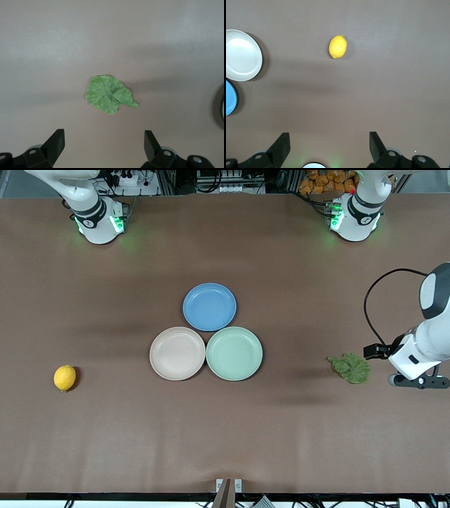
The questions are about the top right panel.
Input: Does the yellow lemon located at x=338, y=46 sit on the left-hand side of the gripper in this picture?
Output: no
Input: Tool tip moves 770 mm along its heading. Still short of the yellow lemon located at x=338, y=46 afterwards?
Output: no
